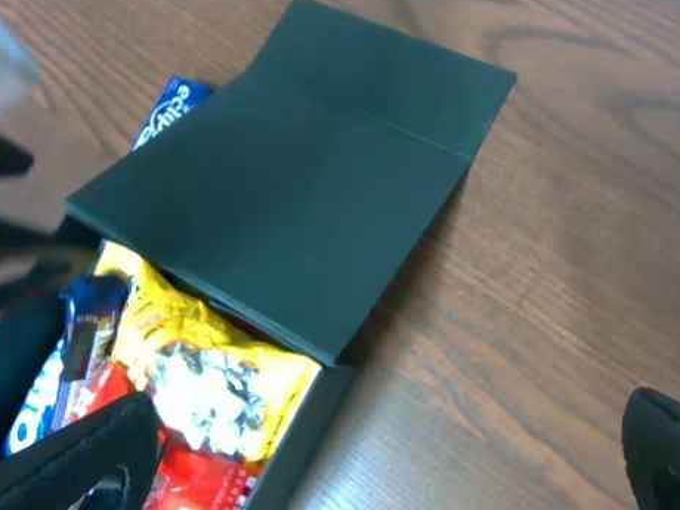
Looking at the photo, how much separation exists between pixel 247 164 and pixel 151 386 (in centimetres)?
14.8

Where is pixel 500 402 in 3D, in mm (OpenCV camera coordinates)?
(103, 95, 298)

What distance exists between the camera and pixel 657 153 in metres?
0.310

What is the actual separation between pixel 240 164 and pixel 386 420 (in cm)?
19.2

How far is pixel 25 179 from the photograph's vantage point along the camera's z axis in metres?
0.430

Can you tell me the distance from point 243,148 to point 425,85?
146mm

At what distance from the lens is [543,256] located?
0.313 metres

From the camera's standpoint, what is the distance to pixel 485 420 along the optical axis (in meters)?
0.298

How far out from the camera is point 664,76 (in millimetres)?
321

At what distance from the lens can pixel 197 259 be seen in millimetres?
278

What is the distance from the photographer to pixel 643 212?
0.996ft

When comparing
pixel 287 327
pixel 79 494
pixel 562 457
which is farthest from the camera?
pixel 562 457

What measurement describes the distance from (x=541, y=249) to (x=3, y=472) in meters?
0.307

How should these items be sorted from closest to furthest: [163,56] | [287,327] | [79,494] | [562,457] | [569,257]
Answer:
[79,494] < [287,327] < [562,457] < [569,257] < [163,56]

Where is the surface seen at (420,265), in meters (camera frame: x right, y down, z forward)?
(0.057, 0.007, 0.332)

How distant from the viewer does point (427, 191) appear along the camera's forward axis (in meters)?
0.317

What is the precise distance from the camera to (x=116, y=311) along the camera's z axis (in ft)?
1.004

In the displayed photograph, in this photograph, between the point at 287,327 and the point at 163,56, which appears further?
the point at 163,56

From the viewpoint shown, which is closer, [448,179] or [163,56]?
[448,179]

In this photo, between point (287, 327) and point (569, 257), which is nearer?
point (287, 327)

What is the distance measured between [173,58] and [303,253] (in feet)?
0.827

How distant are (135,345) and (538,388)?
250 mm

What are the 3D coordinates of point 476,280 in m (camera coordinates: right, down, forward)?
(0.093, 0.017, 0.320)
